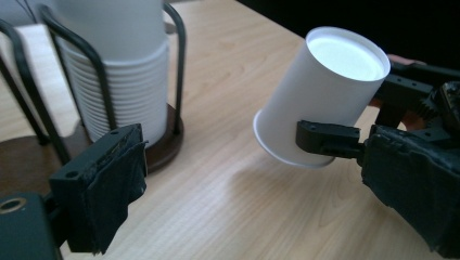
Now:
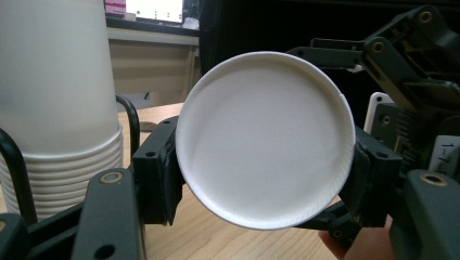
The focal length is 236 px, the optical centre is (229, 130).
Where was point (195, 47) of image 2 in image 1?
out of view
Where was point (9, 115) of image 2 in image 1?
[78, 21]
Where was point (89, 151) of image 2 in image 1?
[146, 57]
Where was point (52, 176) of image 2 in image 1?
[119, 79]
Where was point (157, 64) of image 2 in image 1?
out of view
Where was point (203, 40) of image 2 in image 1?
out of view
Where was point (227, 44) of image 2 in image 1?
out of view
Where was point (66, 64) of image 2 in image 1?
out of view
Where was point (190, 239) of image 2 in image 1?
[220, 135]
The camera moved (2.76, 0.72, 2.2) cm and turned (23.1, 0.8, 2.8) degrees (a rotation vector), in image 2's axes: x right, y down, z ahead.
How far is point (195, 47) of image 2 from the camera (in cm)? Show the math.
In image 1: out of view, so can't triangulate
Depth ≈ 183.8 cm
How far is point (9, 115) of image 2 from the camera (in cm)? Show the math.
In image 1: (78, 21)
Lens distortion: small
Corrected for the turn = (78, 21) rotated by (-23.1, -0.8, -2.8) degrees = (84, 129)
Parallax in x = 84 − 9 = 75 px
Pixels from centre = 84 − 229 = -145 px
Depth = (focal length × move right − pixels from centre × move ahead) ÷ parallax = (236 × 2.76 − (-145) × 2.2) ÷ 75 = (651.36 − (-319)) ÷ 75 = 970.36 ÷ 75 = 12.9 cm
